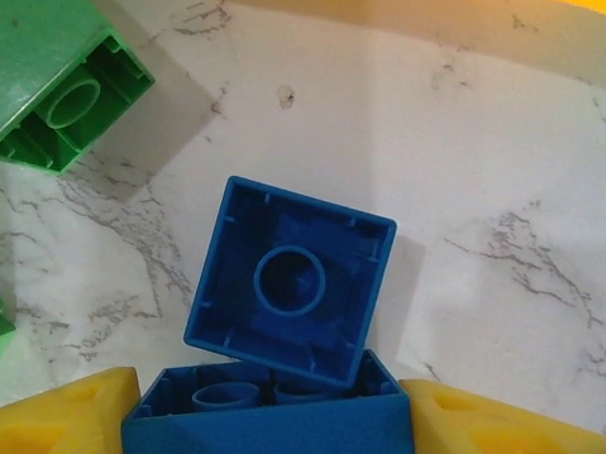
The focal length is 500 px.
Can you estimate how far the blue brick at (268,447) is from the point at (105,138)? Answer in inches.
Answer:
3.0 inches.
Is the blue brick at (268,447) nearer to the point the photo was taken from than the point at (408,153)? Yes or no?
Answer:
Yes.
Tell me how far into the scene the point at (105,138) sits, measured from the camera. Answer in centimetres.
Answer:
11.1 centimetres.
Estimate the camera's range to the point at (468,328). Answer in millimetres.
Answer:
116 millimetres.
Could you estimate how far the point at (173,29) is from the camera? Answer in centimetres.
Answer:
11.2 centimetres.
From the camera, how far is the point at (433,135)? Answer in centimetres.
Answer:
11.5 centimetres.
